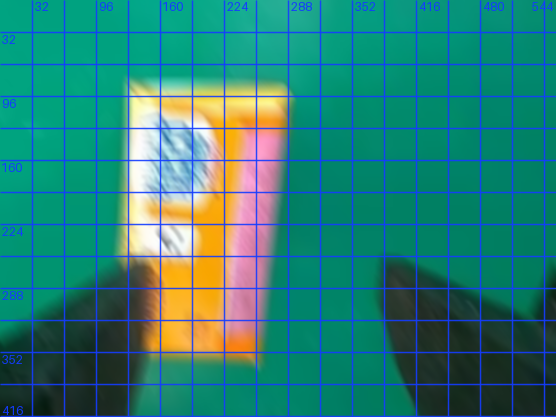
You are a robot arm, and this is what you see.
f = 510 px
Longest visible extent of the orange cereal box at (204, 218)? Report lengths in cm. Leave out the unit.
7.1
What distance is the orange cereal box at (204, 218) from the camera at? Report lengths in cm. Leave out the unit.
13.0
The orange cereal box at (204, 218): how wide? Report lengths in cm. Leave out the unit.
3.8
